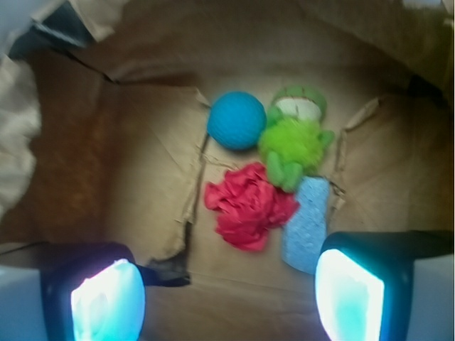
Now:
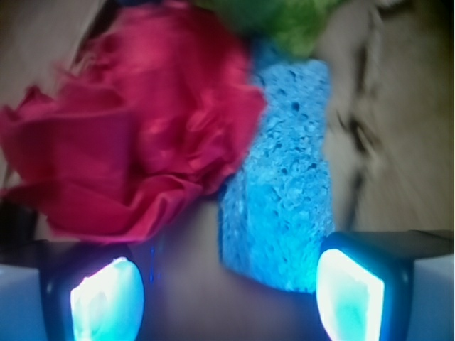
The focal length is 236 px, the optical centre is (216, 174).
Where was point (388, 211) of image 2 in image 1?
[348, 223]
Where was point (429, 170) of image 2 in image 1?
[373, 202]
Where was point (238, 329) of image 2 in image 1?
[280, 273]
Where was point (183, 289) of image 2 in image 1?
[256, 257]
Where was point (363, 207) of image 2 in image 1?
[335, 221]
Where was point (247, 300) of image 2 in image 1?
[283, 261]
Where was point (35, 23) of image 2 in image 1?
[167, 133]
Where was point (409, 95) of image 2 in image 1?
[365, 164]
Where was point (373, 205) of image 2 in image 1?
[340, 221]
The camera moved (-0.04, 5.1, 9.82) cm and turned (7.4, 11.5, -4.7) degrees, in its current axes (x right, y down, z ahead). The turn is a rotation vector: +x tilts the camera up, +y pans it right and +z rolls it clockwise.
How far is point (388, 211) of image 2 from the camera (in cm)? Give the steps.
Same point in image 1: (348, 223)
Lens distortion: too large to triangulate
Depth by eye ~ 7.4 cm
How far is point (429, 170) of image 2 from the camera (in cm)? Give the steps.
Same point in image 1: (373, 202)
Lens distortion: too large to triangulate
Depth by eye ~ 7.6 cm
